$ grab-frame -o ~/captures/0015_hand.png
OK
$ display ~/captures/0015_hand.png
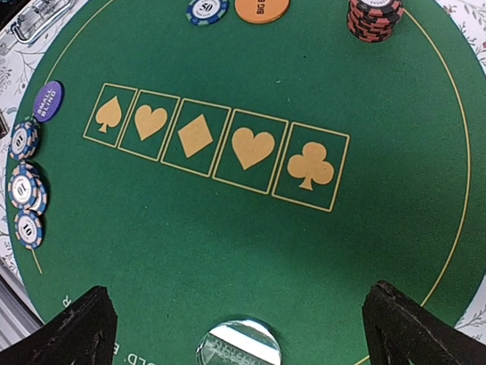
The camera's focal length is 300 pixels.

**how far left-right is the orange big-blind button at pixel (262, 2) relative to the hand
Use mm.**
Right: 23mm

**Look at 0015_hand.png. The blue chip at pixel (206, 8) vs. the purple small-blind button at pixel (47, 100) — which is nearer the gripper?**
The blue chip

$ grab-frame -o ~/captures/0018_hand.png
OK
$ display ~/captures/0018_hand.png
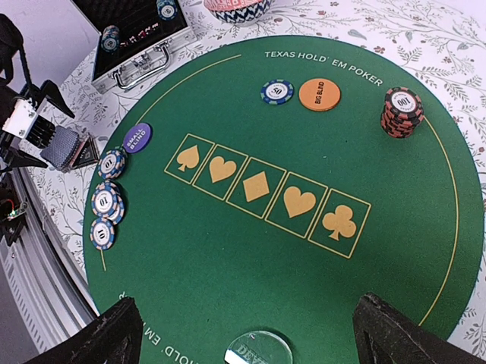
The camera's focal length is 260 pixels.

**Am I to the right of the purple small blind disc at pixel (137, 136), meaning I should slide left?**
Yes

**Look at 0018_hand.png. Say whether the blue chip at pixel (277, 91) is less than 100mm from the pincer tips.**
No

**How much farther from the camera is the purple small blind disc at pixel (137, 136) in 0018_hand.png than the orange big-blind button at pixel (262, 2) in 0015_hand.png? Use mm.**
81mm

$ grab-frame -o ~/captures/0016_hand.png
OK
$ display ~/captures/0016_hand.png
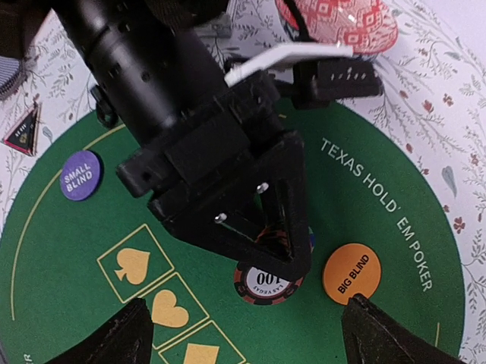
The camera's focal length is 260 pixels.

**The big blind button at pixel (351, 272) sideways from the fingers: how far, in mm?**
Right: 80mm

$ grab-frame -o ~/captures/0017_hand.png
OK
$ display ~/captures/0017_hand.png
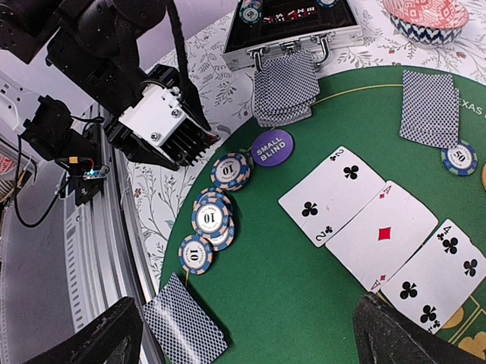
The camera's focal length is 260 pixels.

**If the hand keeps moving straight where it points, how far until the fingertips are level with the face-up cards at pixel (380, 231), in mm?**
92mm

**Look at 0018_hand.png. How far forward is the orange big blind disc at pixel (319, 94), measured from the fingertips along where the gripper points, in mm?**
234mm

